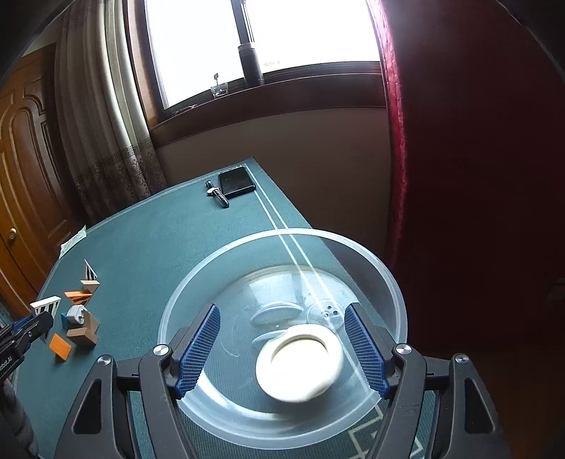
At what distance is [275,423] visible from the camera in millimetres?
126

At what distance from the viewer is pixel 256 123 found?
661 millimetres

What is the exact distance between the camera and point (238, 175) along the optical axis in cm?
51.4

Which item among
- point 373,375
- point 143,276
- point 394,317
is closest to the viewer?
point 373,375

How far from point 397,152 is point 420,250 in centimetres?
24.1

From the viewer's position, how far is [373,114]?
52.6 centimetres

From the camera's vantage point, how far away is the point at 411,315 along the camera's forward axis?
1.887 ft

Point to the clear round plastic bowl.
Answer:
(198,279)

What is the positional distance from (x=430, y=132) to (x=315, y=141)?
0.41 m

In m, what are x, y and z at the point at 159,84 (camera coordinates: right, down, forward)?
(-0.602, -0.790, 0.694)

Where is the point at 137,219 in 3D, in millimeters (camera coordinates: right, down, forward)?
(-385, -74, 474)

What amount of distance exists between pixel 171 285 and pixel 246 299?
4.72 inches

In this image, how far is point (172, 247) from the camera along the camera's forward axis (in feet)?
1.12

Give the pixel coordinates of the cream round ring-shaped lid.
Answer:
(300, 364)

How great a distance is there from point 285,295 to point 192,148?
83.3 centimetres

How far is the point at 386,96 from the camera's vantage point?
16.26 inches

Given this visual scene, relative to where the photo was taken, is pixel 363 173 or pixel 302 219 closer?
pixel 302 219

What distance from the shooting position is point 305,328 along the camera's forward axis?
163mm

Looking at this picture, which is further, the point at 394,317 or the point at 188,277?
the point at 188,277
